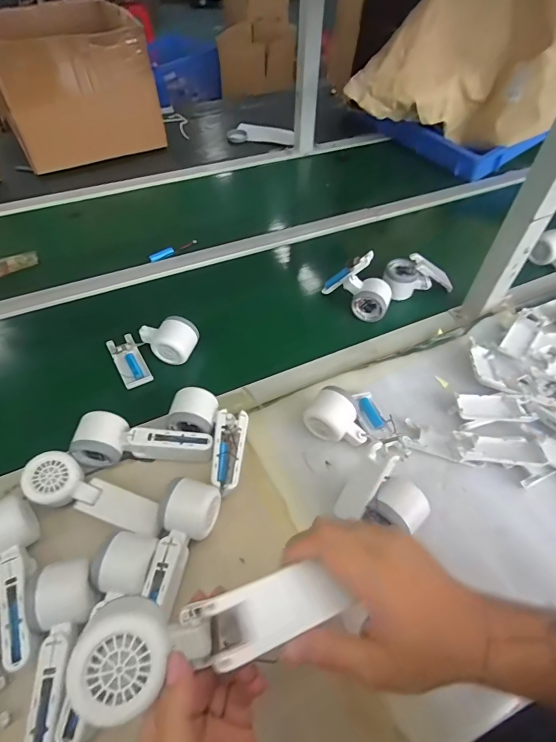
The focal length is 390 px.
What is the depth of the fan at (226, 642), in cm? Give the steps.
Endpoints: (65, 687), (320, 566)
Real size ≈ 18.3 cm
Size in pixels = √((320 - 65)² + (687 - 566)²) = 282 px
Distance = focal length × real size / size in pixels = 390 × 18.3 / 282 = 25.3 cm
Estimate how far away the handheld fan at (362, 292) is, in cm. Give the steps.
Endpoints: (321, 293), (373, 252)
Real size ≈ 11.7 cm
Size in pixels = √((373 - 321)² + (293 - 252)²) = 66 px
Distance = focal length × real size / size in pixels = 390 × 11.7 / 66 = 69.1 cm
